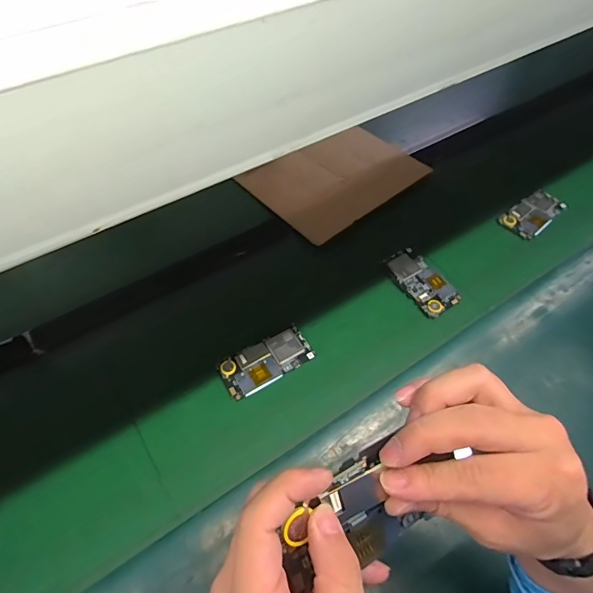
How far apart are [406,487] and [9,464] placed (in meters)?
0.502

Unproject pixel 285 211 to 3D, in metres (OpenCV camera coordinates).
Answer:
(-0.019, -0.147, 0.722)

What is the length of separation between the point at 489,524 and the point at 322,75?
1050 mm

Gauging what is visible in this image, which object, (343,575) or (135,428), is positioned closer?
(343,575)

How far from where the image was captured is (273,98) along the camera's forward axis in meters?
1.126

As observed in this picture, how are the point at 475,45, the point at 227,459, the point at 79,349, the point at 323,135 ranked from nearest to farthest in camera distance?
the point at 227,459
the point at 79,349
the point at 475,45
the point at 323,135

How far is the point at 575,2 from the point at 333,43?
48.4 cm

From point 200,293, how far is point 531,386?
1.656ft

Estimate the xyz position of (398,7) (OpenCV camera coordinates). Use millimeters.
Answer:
(204, -577, 834)

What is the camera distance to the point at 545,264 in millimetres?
713

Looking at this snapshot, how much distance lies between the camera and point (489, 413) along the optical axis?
0.717 ft

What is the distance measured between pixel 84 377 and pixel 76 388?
0.061 feet

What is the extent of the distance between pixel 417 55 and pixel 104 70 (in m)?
0.659

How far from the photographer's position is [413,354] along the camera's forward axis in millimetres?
575

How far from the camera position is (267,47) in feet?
3.341

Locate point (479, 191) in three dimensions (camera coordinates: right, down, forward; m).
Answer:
(0.496, -0.286, 1.134)

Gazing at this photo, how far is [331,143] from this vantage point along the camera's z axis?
0.843 m

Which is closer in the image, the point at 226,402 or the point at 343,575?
the point at 343,575

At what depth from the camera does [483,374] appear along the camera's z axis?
23.8 cm

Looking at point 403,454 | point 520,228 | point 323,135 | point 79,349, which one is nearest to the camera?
point 403,454

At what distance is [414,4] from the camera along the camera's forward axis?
813 mm

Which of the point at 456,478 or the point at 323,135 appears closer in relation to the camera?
the point at 456,478

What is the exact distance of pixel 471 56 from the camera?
82.9cm
